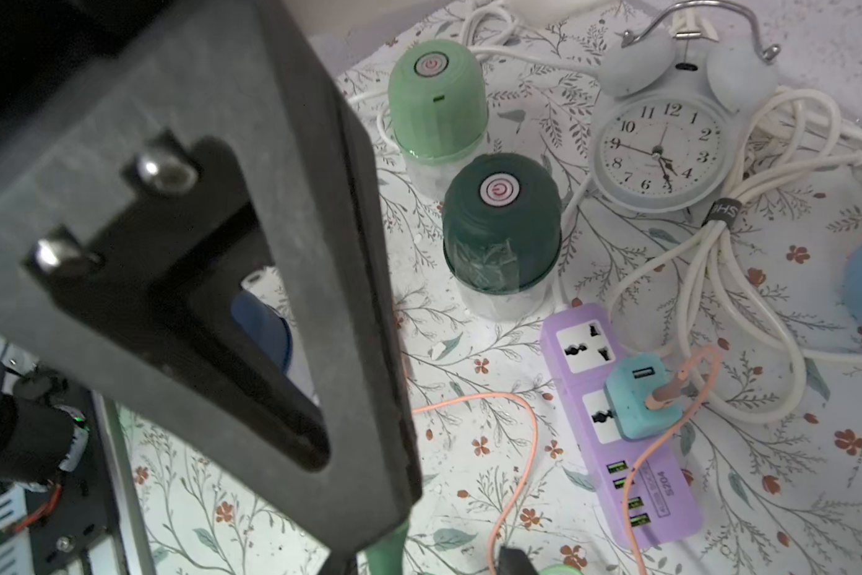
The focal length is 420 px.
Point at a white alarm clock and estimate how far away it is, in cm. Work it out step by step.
Pixel: (685, 88)
Endpoints: (602, 60), (741, 140)
Apparent size = sqrt((741 - 602)^2 + (140 - 60)^2) = 160 px
Actual size: about 11.1 cm
Distance = focal length * actual size / apparent size = 420 * 11.1 / 160 = 29.1 cm
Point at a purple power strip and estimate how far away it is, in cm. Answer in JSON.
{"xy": [581, 354], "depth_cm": 30.8}
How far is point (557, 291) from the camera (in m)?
0.35
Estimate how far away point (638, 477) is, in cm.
26.9
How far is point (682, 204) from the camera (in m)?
0.34
